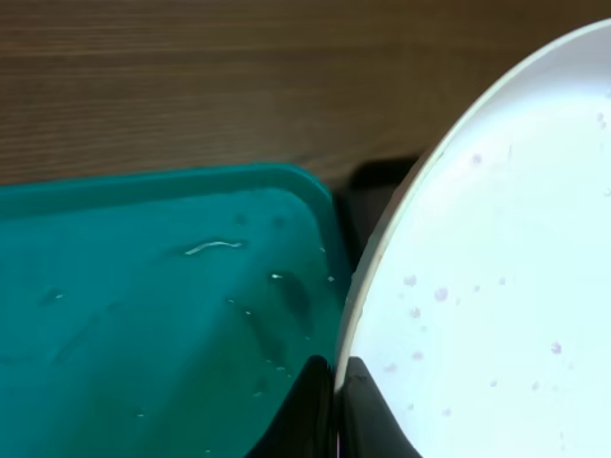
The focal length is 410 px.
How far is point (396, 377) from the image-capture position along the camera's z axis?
0.353 ft

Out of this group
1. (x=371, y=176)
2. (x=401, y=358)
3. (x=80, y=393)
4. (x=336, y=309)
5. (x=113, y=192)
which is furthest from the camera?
(x=371, y=176)

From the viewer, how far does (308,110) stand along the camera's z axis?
0.34m

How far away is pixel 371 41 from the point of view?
1.221 ft

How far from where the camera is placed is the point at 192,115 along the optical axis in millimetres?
310

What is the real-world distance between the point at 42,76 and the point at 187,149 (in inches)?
4.11

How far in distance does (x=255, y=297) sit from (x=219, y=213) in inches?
2.49

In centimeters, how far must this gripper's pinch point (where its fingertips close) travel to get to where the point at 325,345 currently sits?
19.8

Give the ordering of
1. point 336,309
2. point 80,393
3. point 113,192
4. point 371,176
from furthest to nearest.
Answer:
point 371,176
point 336,309
point 113,192
point 80,393

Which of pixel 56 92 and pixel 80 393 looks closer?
pixel 80 393

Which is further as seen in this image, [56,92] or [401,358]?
[56,92]

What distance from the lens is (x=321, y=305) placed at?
29.4 centimetres

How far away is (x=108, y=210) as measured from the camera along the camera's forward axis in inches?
10.79

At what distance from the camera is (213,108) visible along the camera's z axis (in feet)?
1.03

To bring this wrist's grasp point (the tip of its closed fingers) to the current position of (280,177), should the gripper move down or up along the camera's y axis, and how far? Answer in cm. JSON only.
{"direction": "up", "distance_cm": 7.1}

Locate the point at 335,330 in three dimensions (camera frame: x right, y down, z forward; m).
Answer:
(0.022, 0.072, 0.292)

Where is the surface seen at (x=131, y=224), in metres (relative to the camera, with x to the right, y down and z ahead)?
(-0.112, -0.003, 0.276)

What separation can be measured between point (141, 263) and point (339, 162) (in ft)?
0.54

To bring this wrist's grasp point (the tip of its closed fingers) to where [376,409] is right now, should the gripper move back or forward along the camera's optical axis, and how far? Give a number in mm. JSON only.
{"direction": "back", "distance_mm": 27}

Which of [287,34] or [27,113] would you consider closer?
[27,113]

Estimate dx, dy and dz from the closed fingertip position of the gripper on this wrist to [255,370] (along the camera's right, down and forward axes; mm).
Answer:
(-38, 58, 176)

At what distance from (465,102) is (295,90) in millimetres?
167

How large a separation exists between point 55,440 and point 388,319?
0.23 meters

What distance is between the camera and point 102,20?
1.020 ft

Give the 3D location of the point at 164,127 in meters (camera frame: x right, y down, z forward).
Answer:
(-0.100, -0.072, 0.302)

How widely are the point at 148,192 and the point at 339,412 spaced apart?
0.24 meters

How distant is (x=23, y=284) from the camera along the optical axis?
0.25 metres
